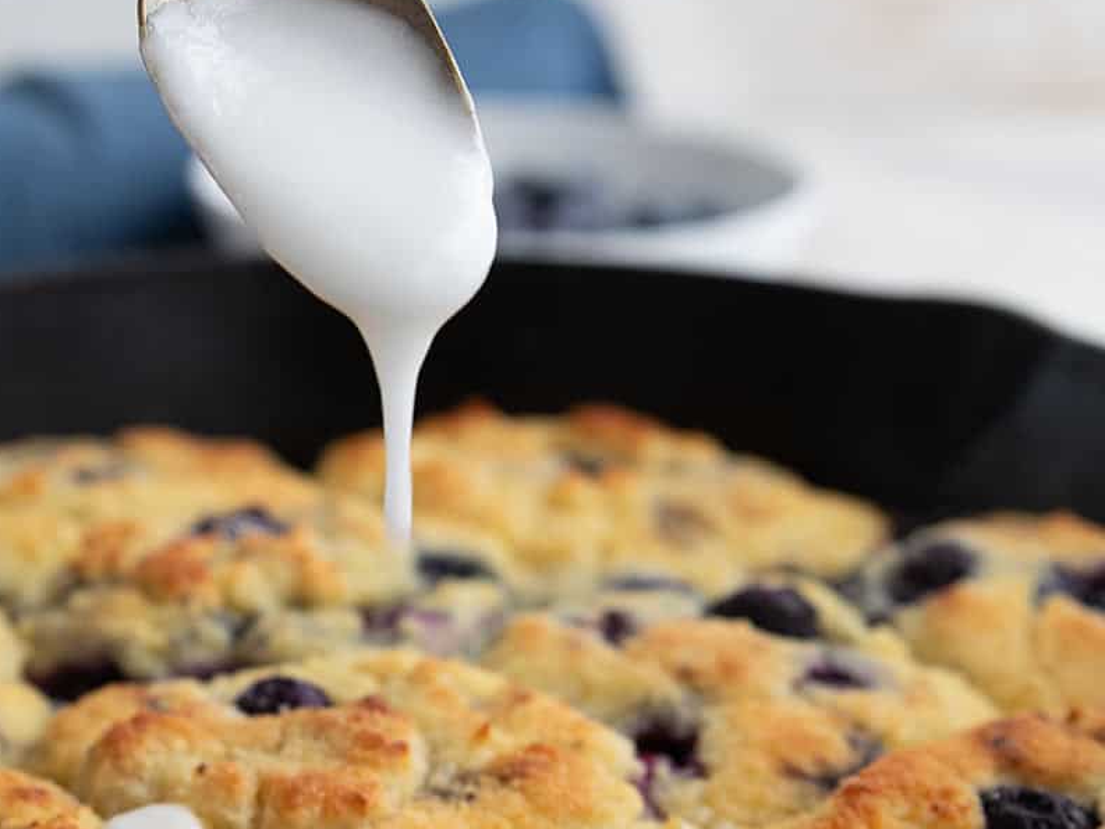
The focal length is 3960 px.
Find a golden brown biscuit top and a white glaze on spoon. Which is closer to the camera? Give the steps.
Golden brown biscuit top: pixel (609, 498), depth: about 61.0 cm
White glaze on spoon: pixel (339, 165), depth: about 50.8 cm
Compare the depths: 50.8 < 61.0
Closer to the camera: white glaze on spoon
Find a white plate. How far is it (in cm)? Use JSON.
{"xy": [634, 172], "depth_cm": 82.4}
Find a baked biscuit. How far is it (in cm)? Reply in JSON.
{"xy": [141, 556], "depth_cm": 58.6}
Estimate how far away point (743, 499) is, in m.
0.609
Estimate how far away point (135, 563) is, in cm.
58.3
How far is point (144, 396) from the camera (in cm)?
65.7
